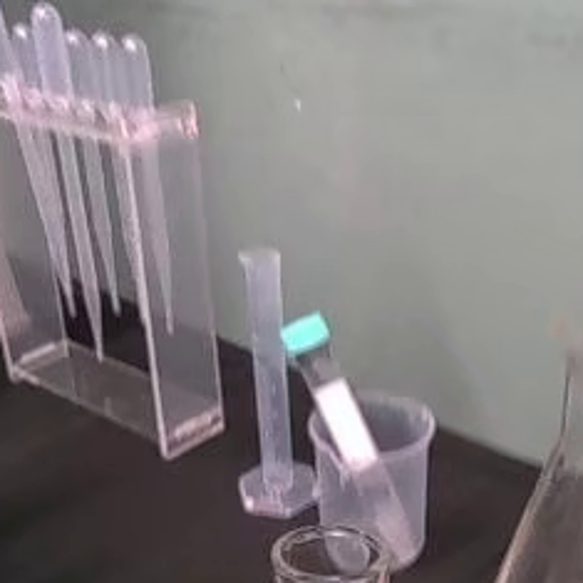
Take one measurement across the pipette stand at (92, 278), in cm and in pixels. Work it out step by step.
Actual span ≈ 19.1 cm
Endpoints: (76, 100), (105, 416)
Apparent span = sqrt((105 - 76)^2 + (416 - 100)^2) = 317 px
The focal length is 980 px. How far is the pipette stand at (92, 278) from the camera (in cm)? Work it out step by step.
Distance = focal length * actual span / apparent span = 980 * 19.1 / 317 = 59.0 cm
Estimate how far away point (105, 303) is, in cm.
70.9
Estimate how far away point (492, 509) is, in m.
0.487
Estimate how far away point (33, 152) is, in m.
0.585
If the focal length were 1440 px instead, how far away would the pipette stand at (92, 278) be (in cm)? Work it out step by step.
Distance = focal length * actual span / apparent span = 1440 * 19.1 / 317 = 86.8 cm
